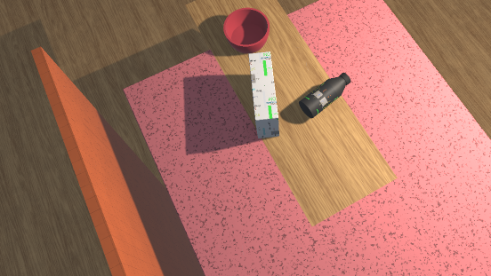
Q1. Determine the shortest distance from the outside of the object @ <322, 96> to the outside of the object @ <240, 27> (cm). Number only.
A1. 17.4

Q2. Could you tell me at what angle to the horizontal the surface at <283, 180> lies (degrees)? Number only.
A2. 1

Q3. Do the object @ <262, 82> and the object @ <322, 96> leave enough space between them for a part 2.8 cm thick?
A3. yes

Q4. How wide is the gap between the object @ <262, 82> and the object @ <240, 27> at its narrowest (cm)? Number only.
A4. 5.5

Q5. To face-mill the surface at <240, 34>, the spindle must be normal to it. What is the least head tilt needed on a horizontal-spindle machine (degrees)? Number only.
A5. 90

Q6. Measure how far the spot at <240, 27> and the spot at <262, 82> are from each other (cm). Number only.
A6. 24.8

